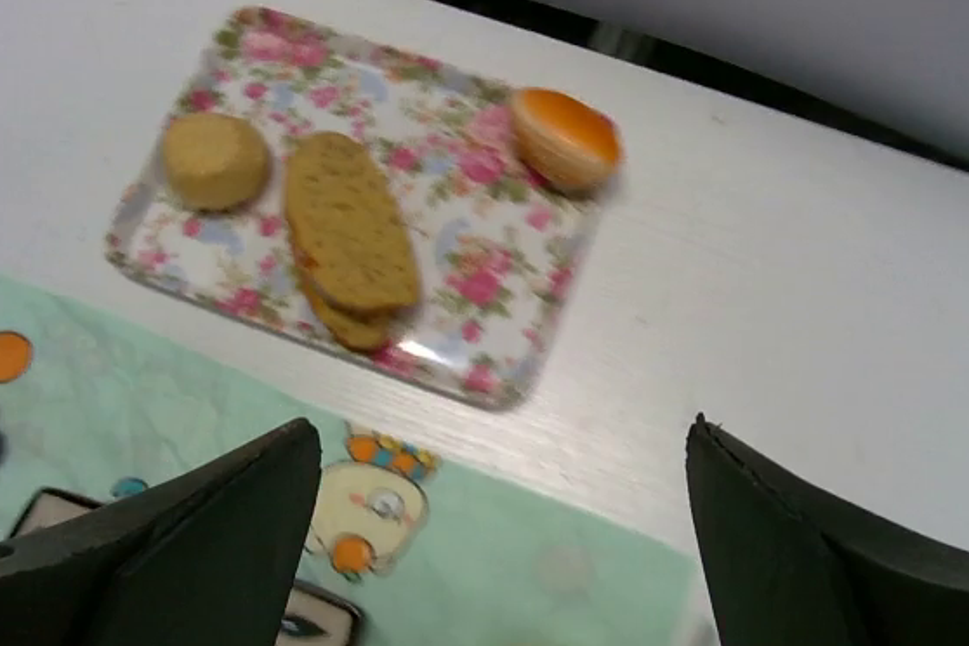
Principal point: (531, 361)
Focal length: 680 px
Work out the vector from the gripper's fingertips to the small glossy orange-brown bun, giving x, y, z in m along the camera axes x right, y down, z forward.
Answer: [0.029, -0.150, 0.263]
With x right, y down, z forward as the camera axes, give the position of the bread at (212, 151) relative to the gripper's fingertips in m.
Answer: [-0.193, -0.147, 0.273]
